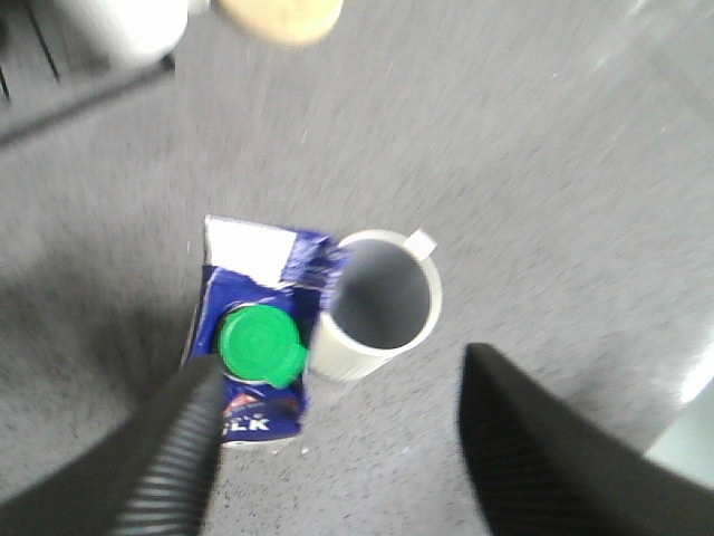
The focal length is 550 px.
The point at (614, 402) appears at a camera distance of 0.467 m.
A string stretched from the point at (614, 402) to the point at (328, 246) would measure 0.340 m.
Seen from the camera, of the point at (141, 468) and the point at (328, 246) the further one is the point at (328, 246).
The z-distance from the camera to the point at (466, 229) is 0.512 m.
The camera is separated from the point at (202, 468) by 0.091 m.
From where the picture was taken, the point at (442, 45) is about 0.604 m away.
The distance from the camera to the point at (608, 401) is 0.466 m.
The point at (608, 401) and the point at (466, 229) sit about 0.189 m from each other.
